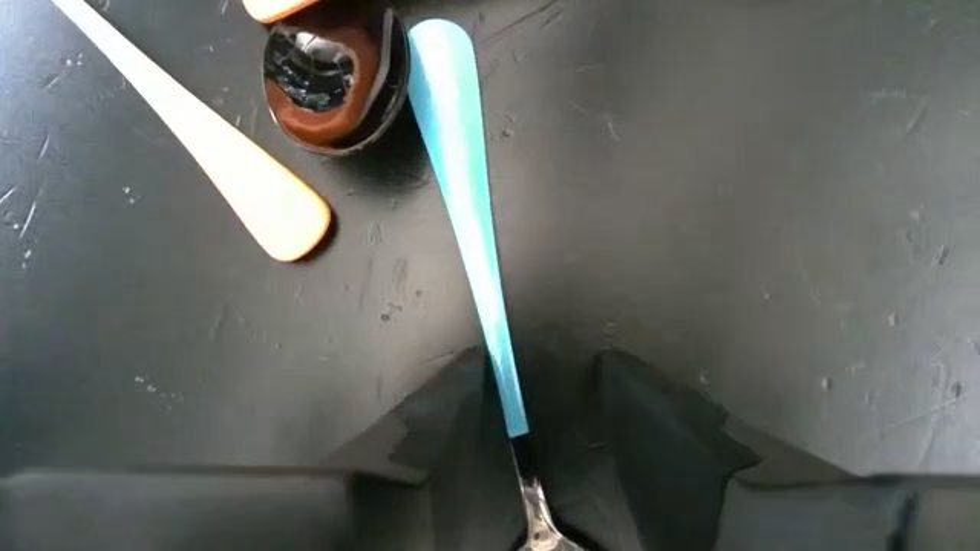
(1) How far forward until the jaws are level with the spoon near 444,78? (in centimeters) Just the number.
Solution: 1.7
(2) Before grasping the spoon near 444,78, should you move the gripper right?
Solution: No
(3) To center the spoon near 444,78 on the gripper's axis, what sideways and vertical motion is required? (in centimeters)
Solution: left: 2.1, then up: 6.0
